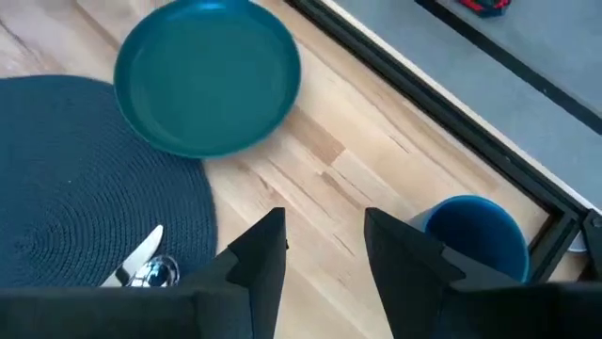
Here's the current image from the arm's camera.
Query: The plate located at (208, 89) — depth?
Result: about 0.355 metres
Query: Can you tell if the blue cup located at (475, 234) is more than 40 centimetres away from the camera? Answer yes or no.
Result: no
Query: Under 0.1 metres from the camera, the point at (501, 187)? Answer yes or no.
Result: no
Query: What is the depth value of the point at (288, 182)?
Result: about 0.336 metres
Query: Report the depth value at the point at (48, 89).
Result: about 0.349 metres
